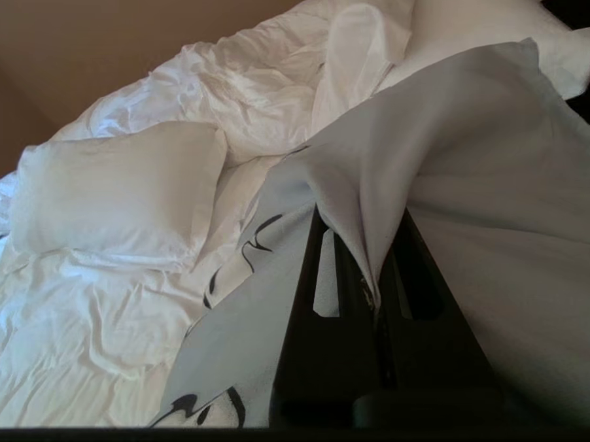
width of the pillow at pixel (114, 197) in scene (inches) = 12.8
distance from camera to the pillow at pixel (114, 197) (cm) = 106.7
